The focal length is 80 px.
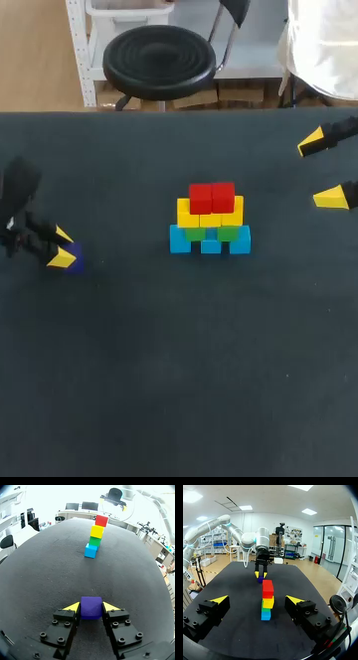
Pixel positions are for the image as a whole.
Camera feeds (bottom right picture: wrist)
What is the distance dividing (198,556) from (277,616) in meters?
1.471

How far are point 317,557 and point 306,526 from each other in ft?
6.693

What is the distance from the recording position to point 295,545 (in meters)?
4.097

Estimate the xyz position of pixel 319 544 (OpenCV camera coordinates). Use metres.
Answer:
(3.018, -1.602, 3.789)

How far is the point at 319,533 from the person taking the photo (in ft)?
11.755

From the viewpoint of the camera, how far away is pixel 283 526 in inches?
155.64

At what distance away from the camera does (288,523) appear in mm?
3860

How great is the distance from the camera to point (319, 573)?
106.62 inches

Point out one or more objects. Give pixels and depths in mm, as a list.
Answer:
- purple cube (260, 580): 447 mm

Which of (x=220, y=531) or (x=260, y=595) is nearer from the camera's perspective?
(x=260, y=595)

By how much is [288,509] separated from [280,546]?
2289 millimetres

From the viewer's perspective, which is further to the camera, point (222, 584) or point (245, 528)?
point (245, 528)

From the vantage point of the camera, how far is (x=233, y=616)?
8.80 inches

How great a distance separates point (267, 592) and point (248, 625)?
0.135 m

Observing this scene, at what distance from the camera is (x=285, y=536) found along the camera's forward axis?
165.59 inches

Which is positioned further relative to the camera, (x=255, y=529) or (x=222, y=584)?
(x=255, y=529)

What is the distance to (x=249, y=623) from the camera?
21.4cm

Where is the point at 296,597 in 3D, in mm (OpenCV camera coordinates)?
(136, 125, 366)
